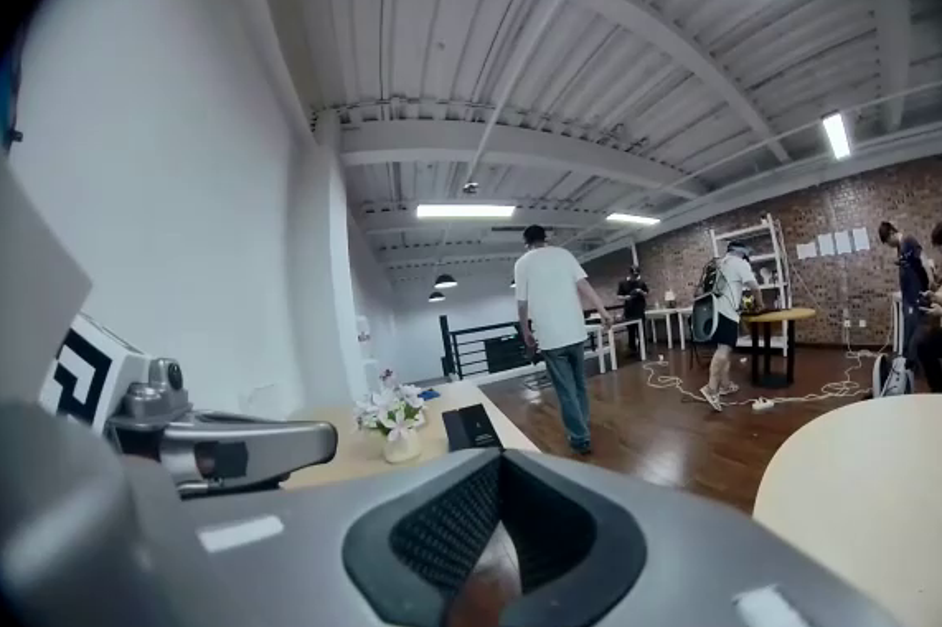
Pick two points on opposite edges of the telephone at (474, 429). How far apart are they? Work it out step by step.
True size ≈ 11.4 cm
Edge pixels: (448, 436), (493, 425)
Size in the image = √((493 − 448)² + (436 − 425)²) = 46 px
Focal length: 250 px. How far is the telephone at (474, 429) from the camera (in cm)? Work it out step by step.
Distance = focal length × true size ÷ size in the image = 250 × 11.4 ÷ 46 = 62.0 cm
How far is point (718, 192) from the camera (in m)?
2.97
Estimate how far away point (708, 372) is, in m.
2.69
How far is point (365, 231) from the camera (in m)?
3.31
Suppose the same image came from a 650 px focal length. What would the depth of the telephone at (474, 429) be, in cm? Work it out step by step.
Distance = focal length × true size ÷ size in the image = 650 × 11.4 ÷ 46 = 161.1 cm
